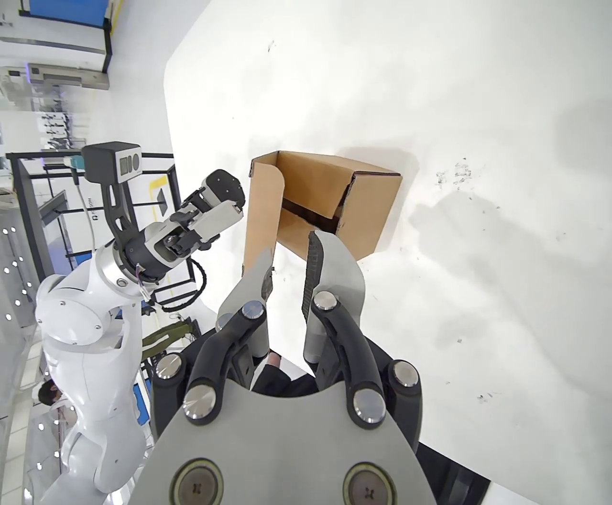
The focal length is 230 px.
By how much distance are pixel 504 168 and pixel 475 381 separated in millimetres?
180

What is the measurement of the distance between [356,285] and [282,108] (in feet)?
0.927

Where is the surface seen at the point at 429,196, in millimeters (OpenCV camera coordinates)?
(121, -44, 189)

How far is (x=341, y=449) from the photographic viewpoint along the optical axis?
0.050 metres

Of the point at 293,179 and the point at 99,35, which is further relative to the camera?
the point at 99,35

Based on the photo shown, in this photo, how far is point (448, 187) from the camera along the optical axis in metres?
0.177

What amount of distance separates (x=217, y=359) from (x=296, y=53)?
32.3cm

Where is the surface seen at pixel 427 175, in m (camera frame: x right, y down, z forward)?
(0.119, -0.061, 0.187)

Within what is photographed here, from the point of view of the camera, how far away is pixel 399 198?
0.686ft

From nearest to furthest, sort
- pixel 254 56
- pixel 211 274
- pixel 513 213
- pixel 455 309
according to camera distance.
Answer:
pixel 513 213, pixel 455 309, pixel 254 56, pixel 211 274

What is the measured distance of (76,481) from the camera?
29.0cm

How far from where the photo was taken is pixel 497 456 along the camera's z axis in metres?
0.180

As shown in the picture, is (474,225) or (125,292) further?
(125,292)

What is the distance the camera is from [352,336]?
0.241 ft

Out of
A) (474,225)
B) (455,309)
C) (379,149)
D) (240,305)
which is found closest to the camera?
(240,305)

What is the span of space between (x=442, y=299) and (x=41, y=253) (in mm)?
1339

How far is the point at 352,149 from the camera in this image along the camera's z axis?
23.5 centimetres

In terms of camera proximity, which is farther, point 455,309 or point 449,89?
point 455,309

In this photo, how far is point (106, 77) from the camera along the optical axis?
2.898 meters

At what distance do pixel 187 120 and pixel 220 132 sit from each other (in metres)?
0.149

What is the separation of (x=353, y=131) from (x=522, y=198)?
155mm

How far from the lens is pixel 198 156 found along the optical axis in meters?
0.504

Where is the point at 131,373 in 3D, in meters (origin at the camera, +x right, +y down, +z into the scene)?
(-0.214, 0.173, 0.313)
